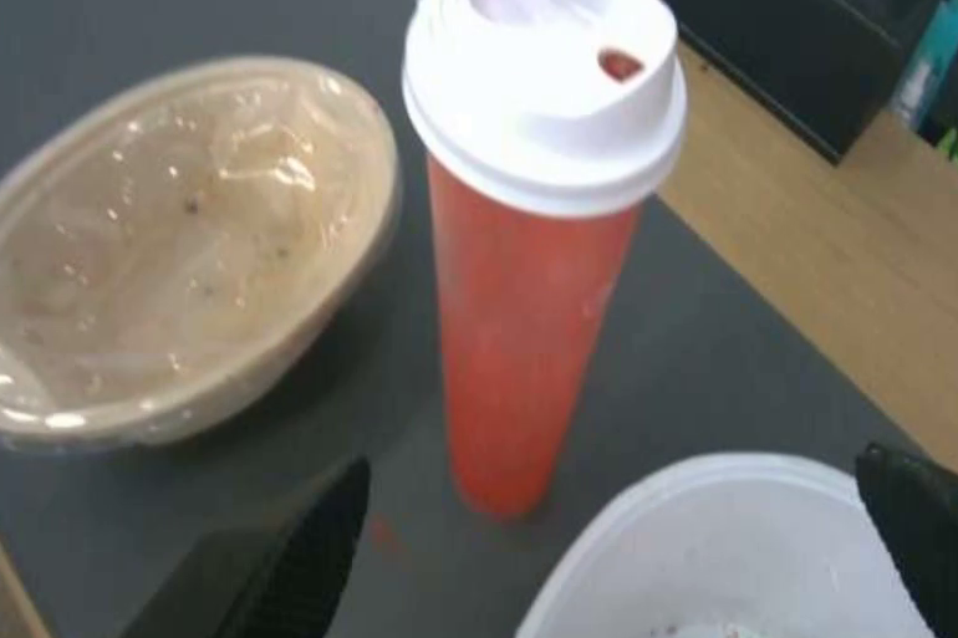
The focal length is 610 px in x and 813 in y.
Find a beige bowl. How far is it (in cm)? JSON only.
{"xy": [149, 254], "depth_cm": 31.7}
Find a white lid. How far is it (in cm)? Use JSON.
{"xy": [549, 98], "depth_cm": 16.4}
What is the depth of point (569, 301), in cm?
20.7
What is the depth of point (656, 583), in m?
0.274
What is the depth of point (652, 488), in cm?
23.7
